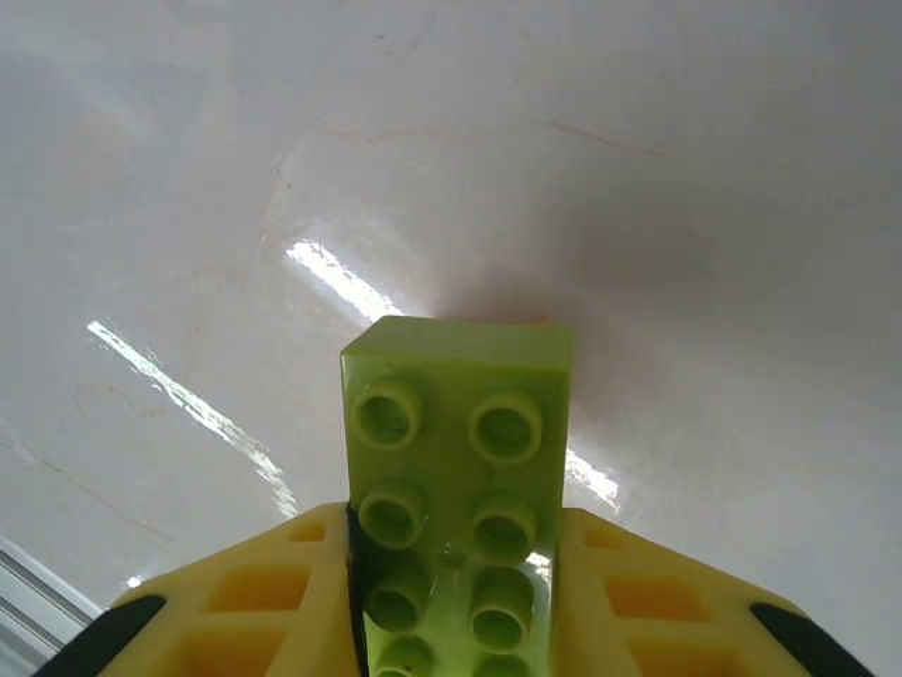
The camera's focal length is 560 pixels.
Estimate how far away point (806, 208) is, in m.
0.11
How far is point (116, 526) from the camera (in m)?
0.20
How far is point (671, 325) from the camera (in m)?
0.12
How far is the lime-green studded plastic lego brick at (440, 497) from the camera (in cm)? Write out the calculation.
Actual span: about 3.0 cm
Opposite edges: (351, 497), (561, 497)
Span in the image = 561 - 351 = 210 px
Depth = focal length * actual span / span in the image = 560 * 3.0 / 210 = 8.0 cm
